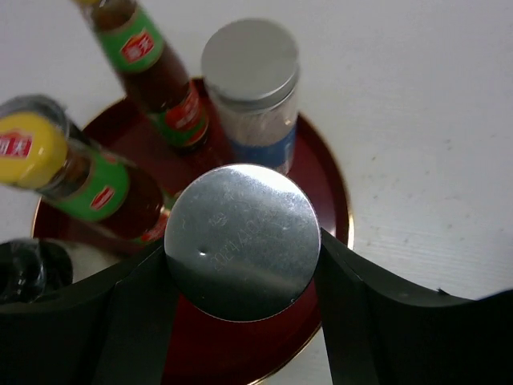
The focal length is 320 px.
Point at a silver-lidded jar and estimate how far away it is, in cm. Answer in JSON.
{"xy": [250, 58], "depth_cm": 18.0}
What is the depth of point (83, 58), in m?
0.383
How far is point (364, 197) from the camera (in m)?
0.309
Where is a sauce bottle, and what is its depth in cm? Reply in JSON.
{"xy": [152, 74], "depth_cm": 21.9}
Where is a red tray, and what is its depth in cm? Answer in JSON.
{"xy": [212, 350], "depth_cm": 28.0}
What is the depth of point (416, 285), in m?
0.080
